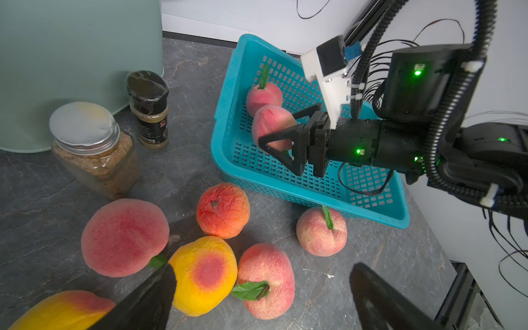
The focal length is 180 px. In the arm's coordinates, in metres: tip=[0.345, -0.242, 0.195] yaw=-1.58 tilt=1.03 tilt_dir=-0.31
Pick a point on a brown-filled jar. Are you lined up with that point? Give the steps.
Brown-filled jar: pixel (147, 87)
Where the gripper would land, going straight down: (210, 272)
Offset right in the image ~ -0.098 m
Offset up in the image ~ 0.165 m
Image right, in the arm's axes = (cos(yaw), sin(yaw)) = (cos(-1.58), sin(-1.58)) = (-0.009, -1.000)
Image up, in the arm's axes = (-sin(yaw), cos(yaw)) = (1.000, -0.009)
Move = offset right * image right + offset up * image up = -0.098 * (-0.009, -1.000) + 0.165 * (1.000, -0.009) = (0.166, 0.097) m
Goal = tip + move = (0.345, -0.242) + (0.166, 0.097) = (0.511, -0.145) m
Distance to move = sqrt(0.166**2 + 0.097**2) = 0.192 m
Lined up (within 0.02 m)? 0.192 >= 0.02, so no
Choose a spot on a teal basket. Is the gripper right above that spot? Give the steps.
Teal basket: pixel (233, 146)
Where the gripper would land, going straight down: (210, 272)
Offset right in the image ~ 0.031 m
Offset up in the image ~ 0.194 m
Image right, in the arm's axes = (cos(yaw), sin(yaw)) = (cos(-1.58), sin(-1.58)) = (-0.009, -1.000)
Image up, in the arm's axes = (-sin(yaw), cos(yaw)) = (1.000, -0.009)
Move = offset right * image right + offset up * image up = 0.031 * (-0.009, -1.000) + 0.194 * (1.000, -0.009) = (0.194, -0.033) m
Goal = tip + move = (0.345, -0.242) + (0.194, -0.033) = (0.539, -0.275) m
Distance to move = sqrt(0.194**2 + (-0.033)**2) = 0.197 m
Lined up (within 0.02 m)? 0.197 >= 0.02, so no
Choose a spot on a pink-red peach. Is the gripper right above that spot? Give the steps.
Pink-red peach: pixel (321, 241)
Where the gripper would land, going straight down: (210, 272)
Offset right in the image ~ 0.161 m
Offset up in the image ~ 0.037 m
Image right, in the arm's axes = (cos(yaw), sin(yaw)) = (cos(-1.58), sin(-1.58)) = (-0.009, -1.000)
Image up, in the arm's axes = (-sin(yaw), cos(yaw)) = (1.000, -0.009)
Move = offset right * image right + offset up * image up = 0.161 * (-0.009, -1.000) + 0.037 * (1.000, -0.009) = (0.036, -0.161) m
Goal = tip + move = (0.345, -0.242) + (0.036, -0.161) = (0.381, -0.403) m
Distance to move = sqrt(0.036**2 + (-0.161)**2) = 0.165 m
Lined up (within 0.02 m)? 0.165 >= 0.02, so no
